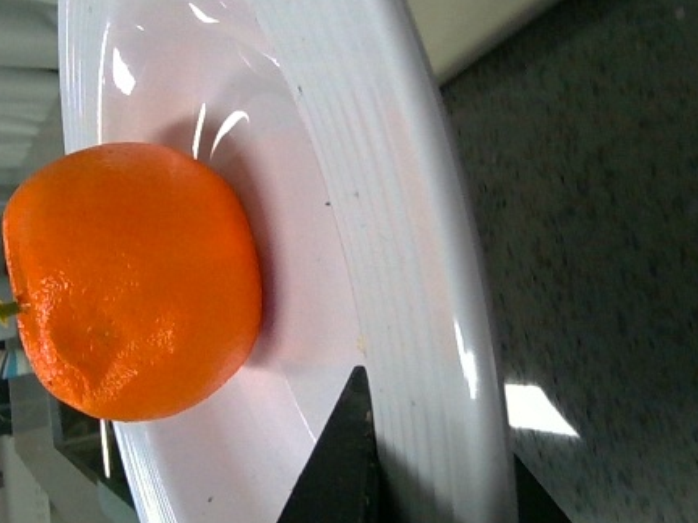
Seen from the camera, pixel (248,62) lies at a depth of 15.6 cm.
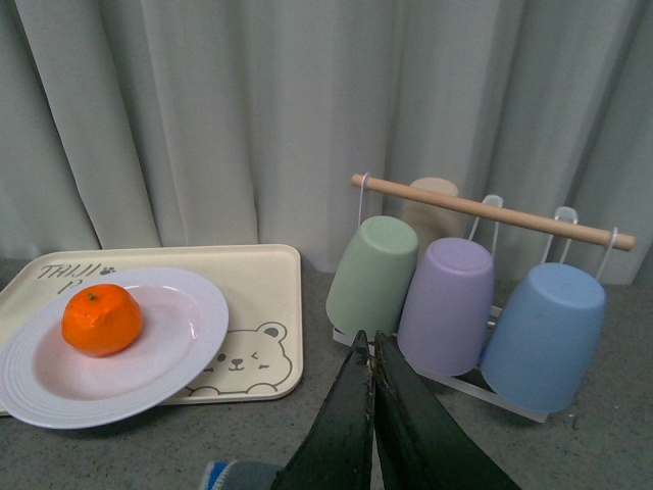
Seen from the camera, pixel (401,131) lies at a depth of 51.4 cm.
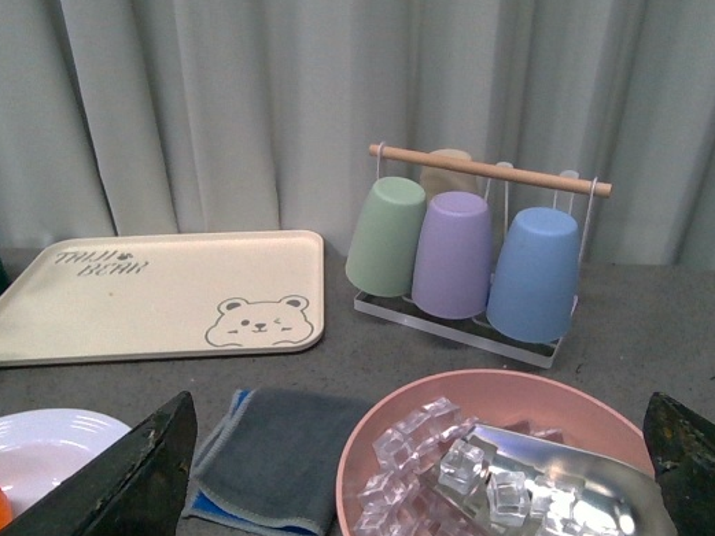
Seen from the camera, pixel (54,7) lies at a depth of 63.5 cm.
